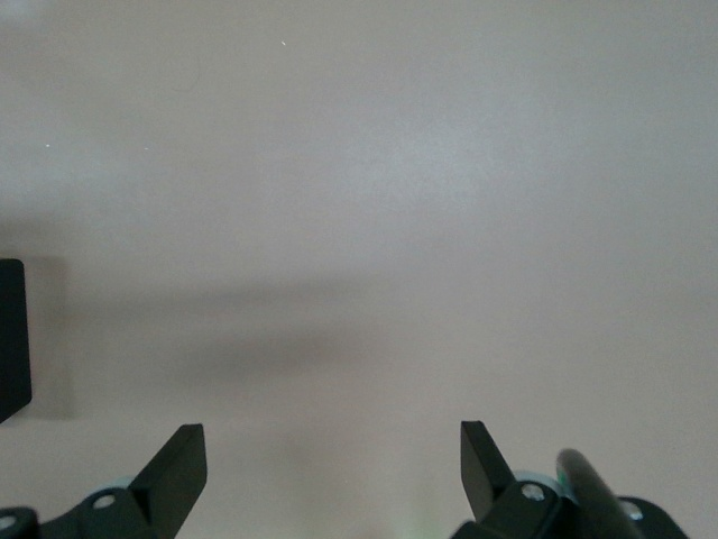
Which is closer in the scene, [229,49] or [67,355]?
[229,49]

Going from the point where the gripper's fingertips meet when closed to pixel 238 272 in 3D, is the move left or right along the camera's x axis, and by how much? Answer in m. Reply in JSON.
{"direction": "left", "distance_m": 0.167}

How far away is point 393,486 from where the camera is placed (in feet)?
2.20

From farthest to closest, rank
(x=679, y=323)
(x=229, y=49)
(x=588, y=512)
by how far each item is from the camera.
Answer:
(x=679, y=323) > (x=229, y=49) > (x=588, y=512)

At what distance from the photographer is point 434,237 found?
0.62 meters

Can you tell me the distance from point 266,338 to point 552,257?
43.0cm

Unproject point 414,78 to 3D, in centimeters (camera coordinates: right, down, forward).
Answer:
(7.1, -26.2, 58.6)

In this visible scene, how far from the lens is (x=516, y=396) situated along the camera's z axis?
64.6 cm

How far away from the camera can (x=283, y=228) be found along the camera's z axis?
617 mm

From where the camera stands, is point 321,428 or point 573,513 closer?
point 573,513

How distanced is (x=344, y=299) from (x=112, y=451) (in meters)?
0.44

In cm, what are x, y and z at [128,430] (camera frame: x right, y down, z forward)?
(-36.0, 24.6, 66.4)

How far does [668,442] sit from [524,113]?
53.8 centimetres

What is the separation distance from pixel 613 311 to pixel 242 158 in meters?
0.57

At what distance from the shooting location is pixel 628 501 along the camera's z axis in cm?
9.6

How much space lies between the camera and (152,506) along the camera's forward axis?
116 mm

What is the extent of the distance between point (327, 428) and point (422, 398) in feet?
0.50

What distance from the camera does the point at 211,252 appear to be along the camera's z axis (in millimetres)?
623

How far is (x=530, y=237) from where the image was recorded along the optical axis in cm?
61.4

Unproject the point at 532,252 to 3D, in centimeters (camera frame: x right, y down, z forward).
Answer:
(24.3, -2.7, 61.7)

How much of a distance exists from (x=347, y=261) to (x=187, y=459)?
0.49 meters

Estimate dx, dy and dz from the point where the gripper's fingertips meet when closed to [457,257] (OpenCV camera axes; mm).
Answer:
(147, -79, 456)

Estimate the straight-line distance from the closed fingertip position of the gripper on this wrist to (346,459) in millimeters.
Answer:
552

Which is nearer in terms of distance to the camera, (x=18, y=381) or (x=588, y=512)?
(x=588, y=512)

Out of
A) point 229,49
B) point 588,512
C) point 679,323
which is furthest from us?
point 679,323

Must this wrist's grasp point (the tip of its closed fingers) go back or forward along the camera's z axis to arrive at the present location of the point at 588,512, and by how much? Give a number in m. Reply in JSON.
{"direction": "back", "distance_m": 0.061}

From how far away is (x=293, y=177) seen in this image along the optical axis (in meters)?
0.61
